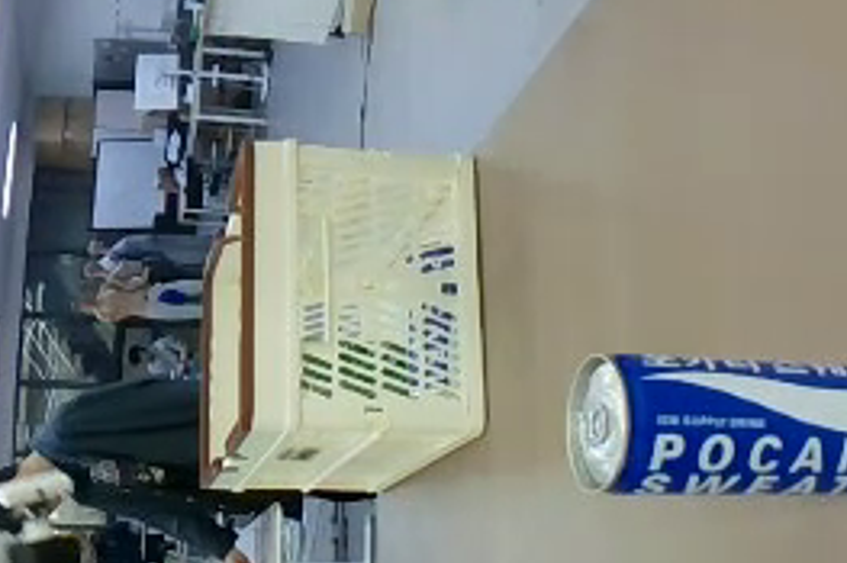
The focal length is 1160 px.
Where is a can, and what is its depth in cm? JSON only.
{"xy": [655, 426], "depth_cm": 40.7}
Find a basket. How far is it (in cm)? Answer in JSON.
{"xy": [342, 284], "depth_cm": 95.2}
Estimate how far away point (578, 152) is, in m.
0.794
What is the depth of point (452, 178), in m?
1.001
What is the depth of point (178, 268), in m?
4.921
